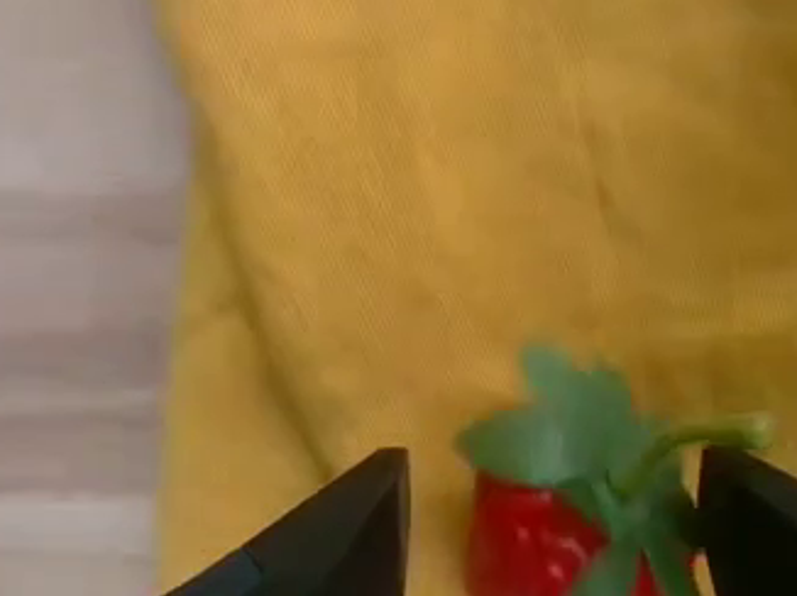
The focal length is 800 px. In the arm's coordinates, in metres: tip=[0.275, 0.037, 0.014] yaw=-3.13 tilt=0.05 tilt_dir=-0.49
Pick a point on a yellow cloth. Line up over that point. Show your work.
Yellow cloth: pixel (673, 147)
Where the gripper would land: (565, 478)
Gap right in the picture ≈ 0.012 m
Gap up in the picture ≈ 0.043 m
Picture right, in the arm's axes = (cos(yaw), sin(yaw)) = (cos(-3.13), sin(-3.13)) = (-1.000, -0.012)
Picture up, in the arm's axes = (-sin(yaw), cos(yaw)) = (0.012, -1.000)
Move = gap right × picture right + gap up × picture up = 0.012 × (-1.000, -0.012) + 0.043 × (0.012, -1.000) = (-0.011, -0.043) m
New position = tip + move = (0.275, 0.037) + (-0.011, -0.043) = (0.264, -0.006) m
Length of the move = √((-0.011)² + (-0.043)²) = 0.044 m
Lined up already (within 0.02 m)? 0.044 ≥ 0.02, so no
